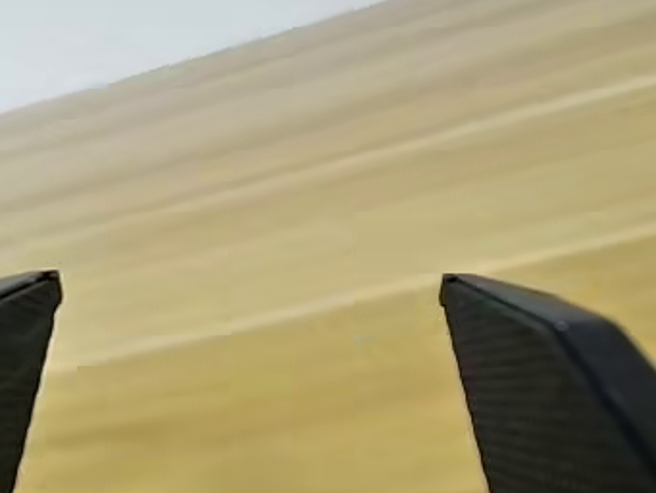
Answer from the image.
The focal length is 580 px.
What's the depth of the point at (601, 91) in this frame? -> Approx. 321 mm
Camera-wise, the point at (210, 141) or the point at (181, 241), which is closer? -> The point at (181, 241)
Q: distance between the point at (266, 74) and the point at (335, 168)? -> Approx. 218 mm
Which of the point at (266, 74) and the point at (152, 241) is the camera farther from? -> The point at (266, 74)
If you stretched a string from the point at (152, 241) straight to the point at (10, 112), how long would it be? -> Approx. 389 mm
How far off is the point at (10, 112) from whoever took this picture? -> Approx. 554 mm
